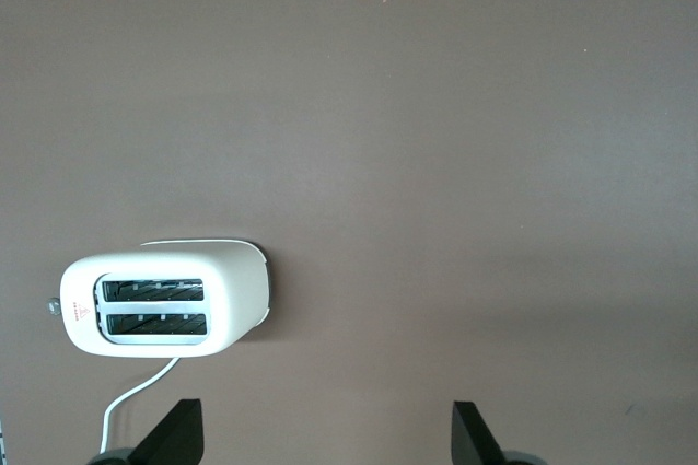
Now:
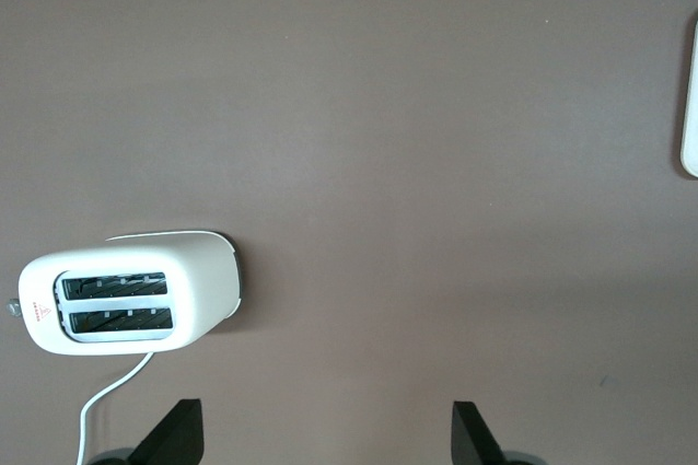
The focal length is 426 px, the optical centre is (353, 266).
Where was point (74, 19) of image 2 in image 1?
[127, 33]
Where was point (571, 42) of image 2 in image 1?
[609, 70]
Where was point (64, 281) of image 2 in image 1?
[103, 283]
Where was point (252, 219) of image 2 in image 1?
[284, 230]
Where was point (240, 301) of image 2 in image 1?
[268, 310]
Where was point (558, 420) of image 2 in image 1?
[581, 447]
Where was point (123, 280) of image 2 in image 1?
[158, 285]
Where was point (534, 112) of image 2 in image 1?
[569, 137]
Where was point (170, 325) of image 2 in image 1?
[203, 331]
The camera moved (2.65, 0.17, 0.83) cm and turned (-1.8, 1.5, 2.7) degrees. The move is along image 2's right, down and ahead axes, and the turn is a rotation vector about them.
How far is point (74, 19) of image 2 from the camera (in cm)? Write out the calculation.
Match in image 1: (127, 33)
Lens distortion: small
Without the rotation = (127, 33) rotated by (1.8, -1.5, -2.7) degrees = (97, 23)
Parallax in x = 97 − 74 = 23 px
Pixels from centre = 97 − 353 = -256 px
Depth = (focal length × move right − pixels from centre × move ahead) / parallax = (426 × 2.65 − (-256) × 0.83) / 23 = (1128.9 − (-212.48)) / 23 = 1341.38 / 23 = 58.3 cm
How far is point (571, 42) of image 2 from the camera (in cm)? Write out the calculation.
Match in image 1: (609, 70)
Lens distortion: small
Without the rotation = (609, 70) rotated by (1.8, -1.5, -2.7) degrees = (588, 45)
Parallax in x = 588 − 571 = 17 px
Pixels from centre = 588 − 353 = 235 px
Depth = (focal length × move right − pixels from centre × move ahead) / parallax = (426 × 2.65 − 235 × 0.83) / 17 = (1128.9 − 195.05) / 17 = 933.85 / 17 = 54.9 cm
